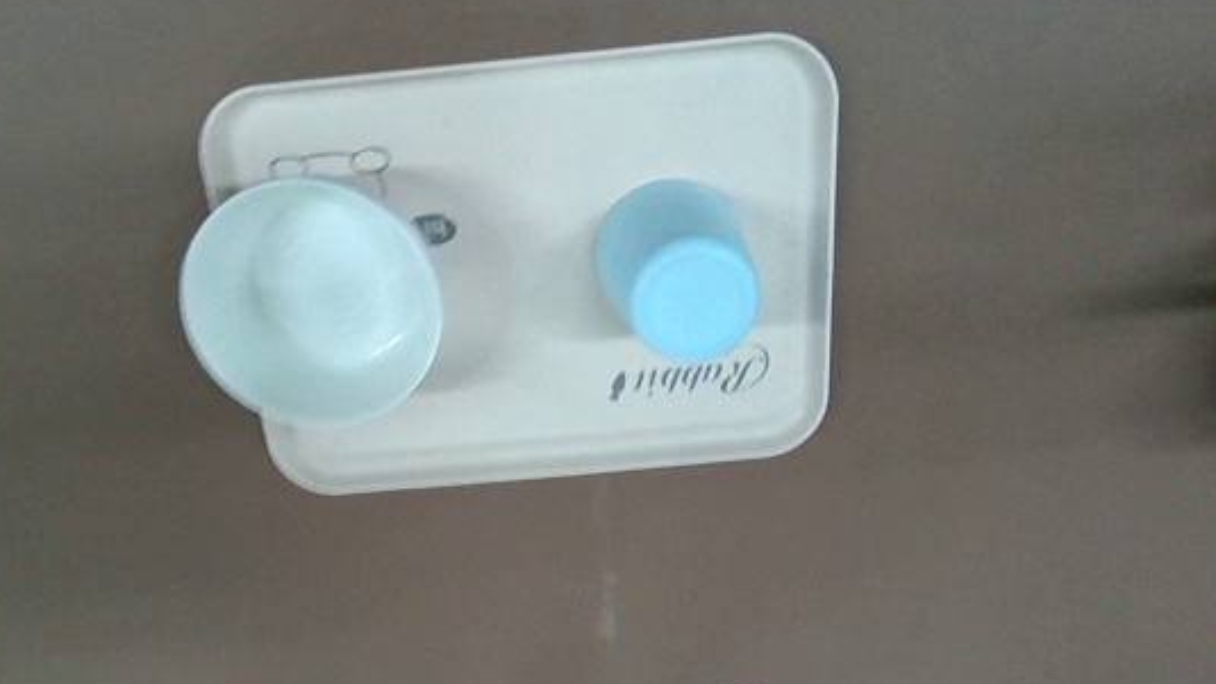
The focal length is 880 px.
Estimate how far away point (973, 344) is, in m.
0.472
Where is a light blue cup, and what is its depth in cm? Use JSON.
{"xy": [676, 262], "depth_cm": 36.7}
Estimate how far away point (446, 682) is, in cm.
56.3
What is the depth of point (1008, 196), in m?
0.440
